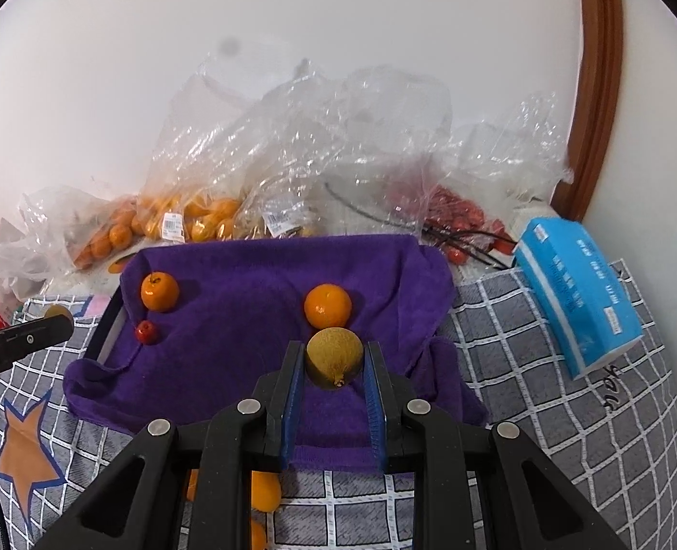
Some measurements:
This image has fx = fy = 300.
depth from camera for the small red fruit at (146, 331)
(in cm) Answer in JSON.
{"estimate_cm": 24.2}

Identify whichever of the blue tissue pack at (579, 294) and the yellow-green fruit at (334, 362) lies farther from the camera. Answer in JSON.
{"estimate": "blue tissue pack"}

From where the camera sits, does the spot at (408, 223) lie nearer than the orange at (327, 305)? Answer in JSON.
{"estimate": false}

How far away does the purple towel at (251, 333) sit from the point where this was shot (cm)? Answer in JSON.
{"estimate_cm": 25.9}

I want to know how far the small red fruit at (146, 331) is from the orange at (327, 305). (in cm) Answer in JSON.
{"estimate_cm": 18.0}

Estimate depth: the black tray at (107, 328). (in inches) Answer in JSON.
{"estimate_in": 9.5}

